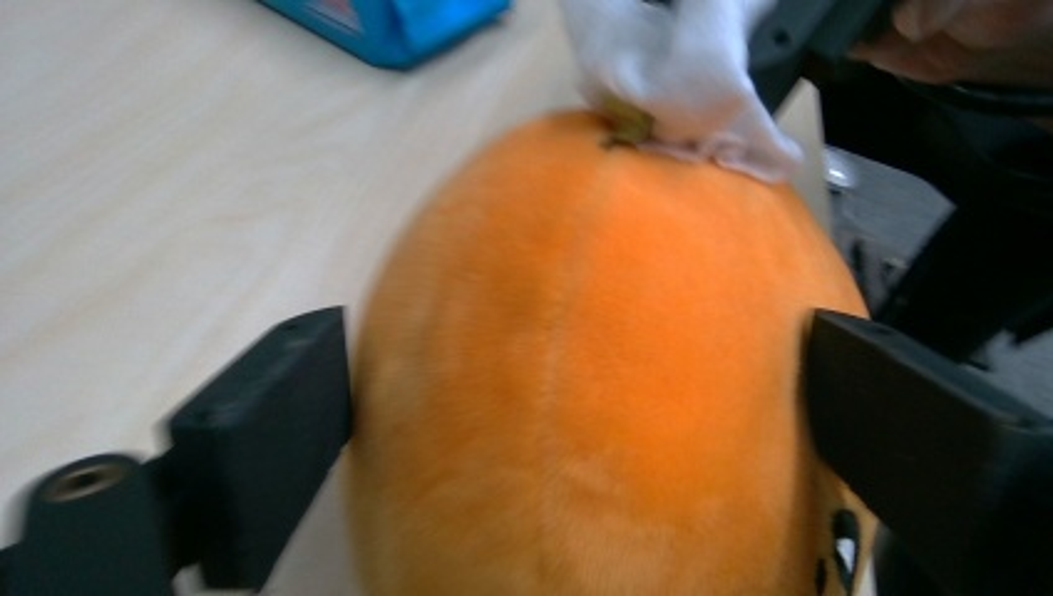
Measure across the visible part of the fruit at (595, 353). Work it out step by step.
Actual size ~ 7.5 cm
Edges: (356, 353), (798, 353)
Size in the image = 798 - 356 = 442 px
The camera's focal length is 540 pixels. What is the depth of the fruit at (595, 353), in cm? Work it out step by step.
Distance from the camera = focal length * actual size / size in the image = 540 * 7.5 / 442 = 9.2 cm
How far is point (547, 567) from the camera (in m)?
0.08
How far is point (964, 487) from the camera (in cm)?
6.2
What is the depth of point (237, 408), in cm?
6.2
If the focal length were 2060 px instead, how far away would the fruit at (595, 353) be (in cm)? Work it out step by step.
Distance from the camera = focal length * actual size / size in the image = 2060 * 7.5 / 442 = 35.0 cm
